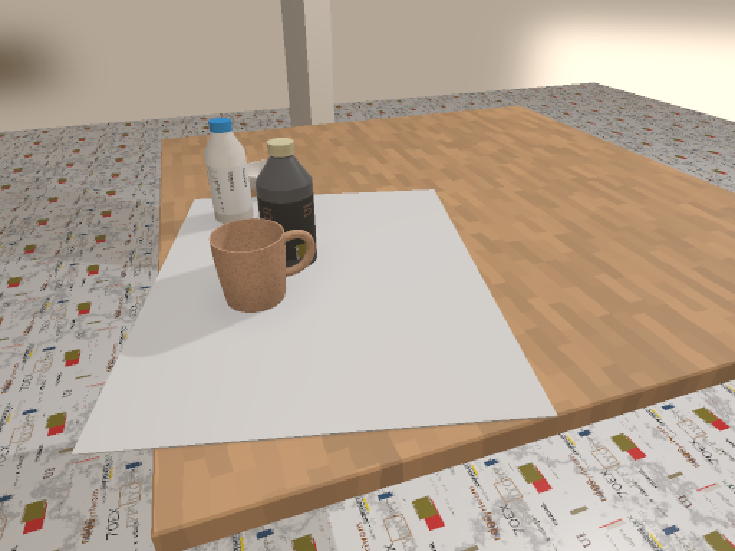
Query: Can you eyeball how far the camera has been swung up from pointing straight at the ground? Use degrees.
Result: 58 deg
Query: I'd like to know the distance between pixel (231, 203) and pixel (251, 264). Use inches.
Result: 9 in
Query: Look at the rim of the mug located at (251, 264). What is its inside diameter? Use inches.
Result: 3 in
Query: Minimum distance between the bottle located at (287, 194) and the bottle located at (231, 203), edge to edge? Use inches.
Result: 4 in
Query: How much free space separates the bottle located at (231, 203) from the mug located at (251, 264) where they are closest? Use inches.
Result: 6 in
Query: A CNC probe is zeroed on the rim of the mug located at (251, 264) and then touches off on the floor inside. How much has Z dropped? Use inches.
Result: 3 in
